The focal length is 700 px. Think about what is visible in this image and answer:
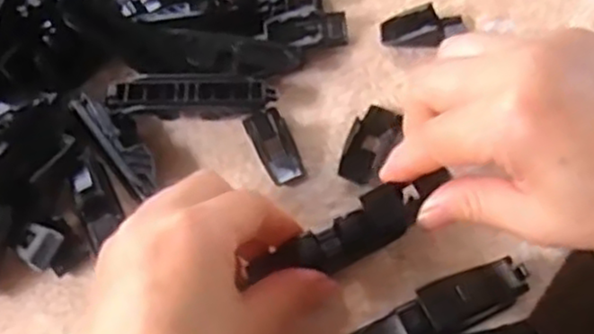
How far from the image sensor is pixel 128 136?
13.63 inches

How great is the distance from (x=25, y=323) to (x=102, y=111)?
0.105 meters

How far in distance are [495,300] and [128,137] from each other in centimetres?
18.7

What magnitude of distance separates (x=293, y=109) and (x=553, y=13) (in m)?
0.139

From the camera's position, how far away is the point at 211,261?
0.801ft

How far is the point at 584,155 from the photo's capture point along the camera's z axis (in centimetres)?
22.8

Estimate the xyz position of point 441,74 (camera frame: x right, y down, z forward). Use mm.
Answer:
(55, -35, 269)

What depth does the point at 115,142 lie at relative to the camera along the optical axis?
0.332 metres

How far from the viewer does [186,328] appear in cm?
23.1

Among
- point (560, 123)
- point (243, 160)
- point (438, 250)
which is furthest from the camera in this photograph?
point (243, 160)

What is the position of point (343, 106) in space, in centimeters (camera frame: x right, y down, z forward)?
(2.3, -3.0, 34.2)

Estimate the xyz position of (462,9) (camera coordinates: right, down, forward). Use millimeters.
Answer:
(85, -81, 361)

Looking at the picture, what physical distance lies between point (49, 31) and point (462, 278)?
23.2 centimetres

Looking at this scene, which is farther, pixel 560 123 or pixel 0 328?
pixel 0 328

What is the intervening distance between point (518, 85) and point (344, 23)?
0.140 metres

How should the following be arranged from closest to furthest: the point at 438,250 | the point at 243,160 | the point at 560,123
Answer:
the point at 560,123
the point at 438,250
the point at 243,160

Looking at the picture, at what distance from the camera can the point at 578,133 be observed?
9.01 inches

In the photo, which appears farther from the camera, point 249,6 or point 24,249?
point 249,6

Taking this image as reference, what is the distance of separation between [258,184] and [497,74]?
0.129 meters

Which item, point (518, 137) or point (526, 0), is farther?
point (526, 0)

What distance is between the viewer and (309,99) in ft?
1.137

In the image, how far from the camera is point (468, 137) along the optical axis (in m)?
0.250

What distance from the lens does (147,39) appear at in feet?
1.151
